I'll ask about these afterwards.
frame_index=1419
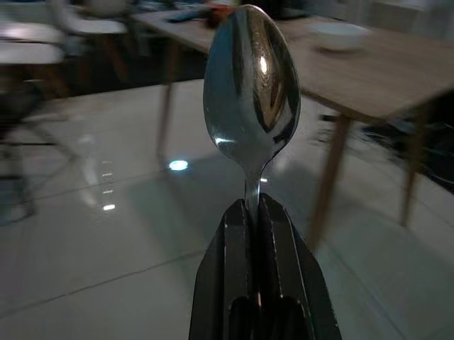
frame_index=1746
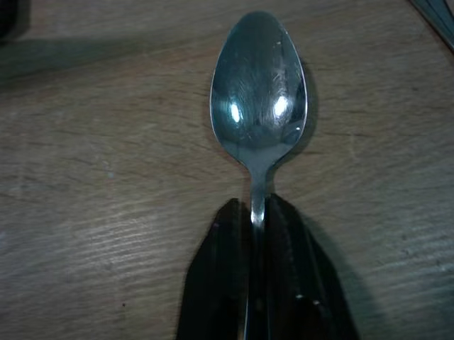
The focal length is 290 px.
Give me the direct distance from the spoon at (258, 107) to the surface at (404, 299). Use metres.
about 0.081m
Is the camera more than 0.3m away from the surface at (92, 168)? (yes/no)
no
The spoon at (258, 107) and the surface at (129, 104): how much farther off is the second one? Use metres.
about 0.027m
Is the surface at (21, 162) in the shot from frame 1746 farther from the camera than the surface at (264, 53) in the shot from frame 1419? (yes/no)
yes
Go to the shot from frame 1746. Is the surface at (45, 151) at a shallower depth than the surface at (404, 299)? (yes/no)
no
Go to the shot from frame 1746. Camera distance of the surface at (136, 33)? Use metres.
about 0.155m
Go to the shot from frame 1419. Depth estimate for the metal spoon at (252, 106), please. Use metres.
about 0.109m
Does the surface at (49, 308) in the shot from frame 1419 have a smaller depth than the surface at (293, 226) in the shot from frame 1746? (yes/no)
no
